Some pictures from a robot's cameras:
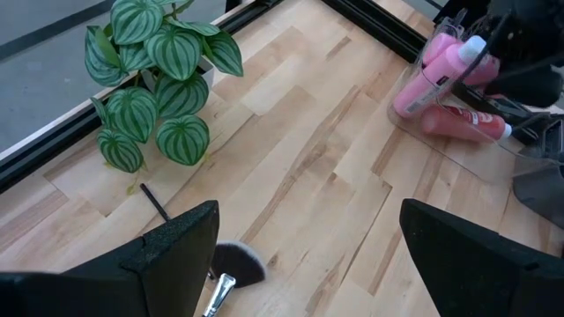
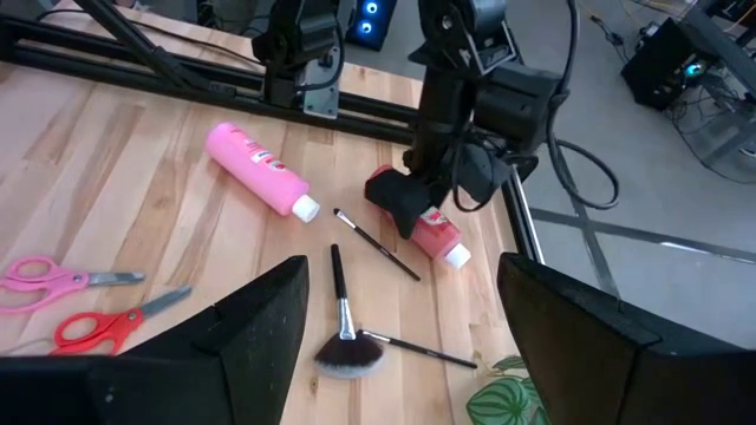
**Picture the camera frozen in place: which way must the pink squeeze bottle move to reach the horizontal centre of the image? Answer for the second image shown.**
right

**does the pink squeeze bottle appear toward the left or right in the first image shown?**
right

